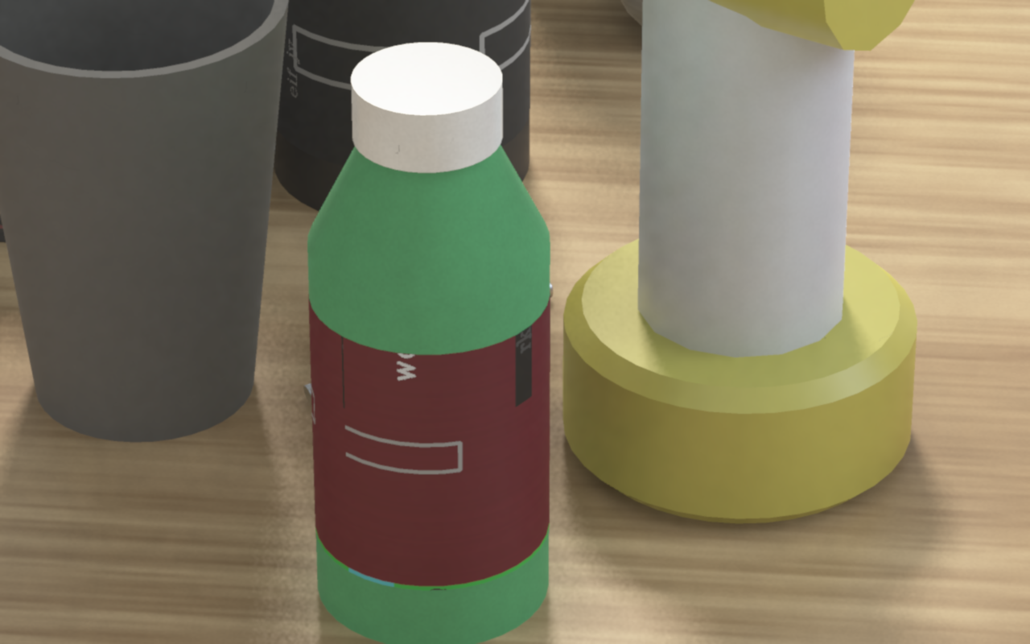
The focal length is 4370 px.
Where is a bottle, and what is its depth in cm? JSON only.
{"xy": [430, 361], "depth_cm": 87.2}
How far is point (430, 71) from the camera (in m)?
0.869
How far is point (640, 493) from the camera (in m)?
0.948
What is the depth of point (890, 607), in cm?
92.2
